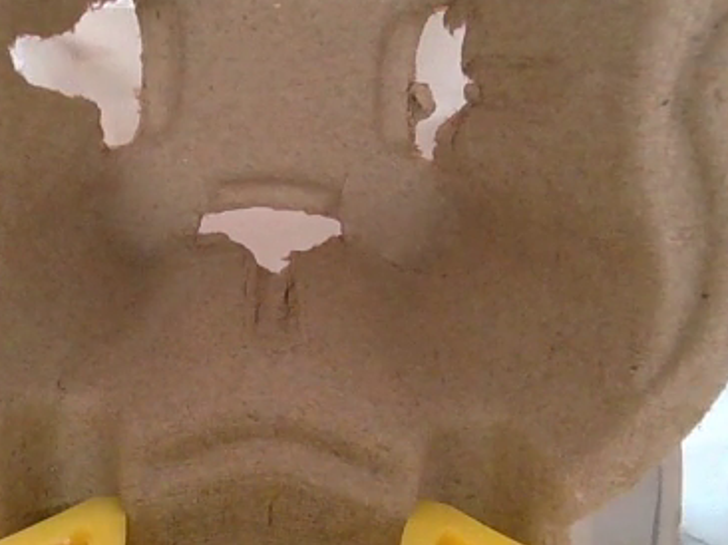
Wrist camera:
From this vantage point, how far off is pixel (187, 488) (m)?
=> 0.085 m, roughly.
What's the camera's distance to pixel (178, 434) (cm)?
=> It's roughly 8.7 cm from the lens.
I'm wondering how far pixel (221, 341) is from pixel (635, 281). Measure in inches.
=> approx 1.9 in
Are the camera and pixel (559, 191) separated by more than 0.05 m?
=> Yep.
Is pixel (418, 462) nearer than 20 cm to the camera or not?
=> Yep.
